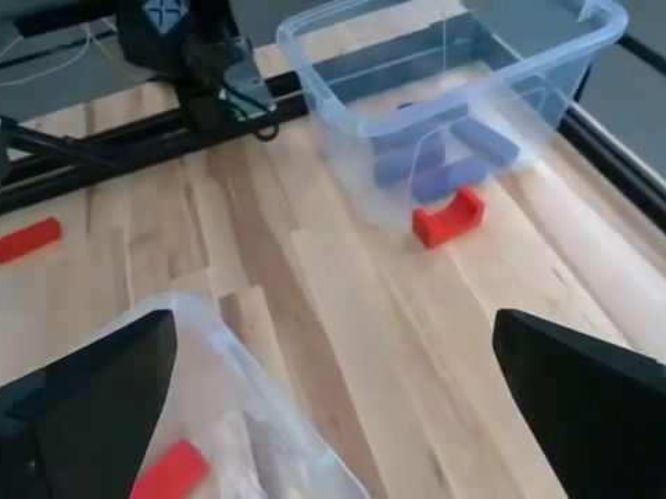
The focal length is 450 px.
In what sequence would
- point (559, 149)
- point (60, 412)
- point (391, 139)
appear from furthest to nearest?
point (559, 149) > point (391, 139) > point (60, 412)

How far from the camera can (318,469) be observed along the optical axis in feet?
0.671

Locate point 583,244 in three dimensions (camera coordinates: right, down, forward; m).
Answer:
(0.229, -0.004, 0.432)

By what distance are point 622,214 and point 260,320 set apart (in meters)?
0.357

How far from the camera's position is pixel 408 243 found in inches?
17.70

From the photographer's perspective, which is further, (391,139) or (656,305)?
(656,305)

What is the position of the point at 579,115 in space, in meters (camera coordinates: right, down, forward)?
(0.266, -0.145, 0.509)

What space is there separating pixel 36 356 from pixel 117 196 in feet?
0.672

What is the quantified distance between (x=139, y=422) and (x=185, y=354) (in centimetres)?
33.3

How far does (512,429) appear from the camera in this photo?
34.5cm

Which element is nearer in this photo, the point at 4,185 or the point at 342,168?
the point at 342,168

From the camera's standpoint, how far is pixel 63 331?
1.385 feet

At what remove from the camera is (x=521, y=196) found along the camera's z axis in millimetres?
471

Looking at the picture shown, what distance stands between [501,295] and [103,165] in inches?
18.27

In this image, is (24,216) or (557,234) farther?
(24,216)

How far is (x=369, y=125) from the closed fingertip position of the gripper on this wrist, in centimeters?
25.4

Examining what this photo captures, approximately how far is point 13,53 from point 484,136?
3.046m

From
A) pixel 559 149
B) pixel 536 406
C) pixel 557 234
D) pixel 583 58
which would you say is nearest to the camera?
pixel 536 406

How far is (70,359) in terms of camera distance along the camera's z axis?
0.246 ft

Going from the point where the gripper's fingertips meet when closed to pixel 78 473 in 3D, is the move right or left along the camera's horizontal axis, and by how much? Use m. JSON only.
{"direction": "left", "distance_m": 0.041}

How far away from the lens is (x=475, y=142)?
0.410 metres

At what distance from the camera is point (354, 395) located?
0.368 metres

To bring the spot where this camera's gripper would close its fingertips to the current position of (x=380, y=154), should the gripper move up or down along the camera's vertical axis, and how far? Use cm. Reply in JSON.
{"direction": "up", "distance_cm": 9.4}

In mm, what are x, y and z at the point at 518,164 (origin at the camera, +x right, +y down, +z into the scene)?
(194, -90, 490)

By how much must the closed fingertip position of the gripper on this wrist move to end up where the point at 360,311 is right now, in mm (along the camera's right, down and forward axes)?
(21, 37, 301)

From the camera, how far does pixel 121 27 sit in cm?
42.7

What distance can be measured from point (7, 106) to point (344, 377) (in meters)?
2.576
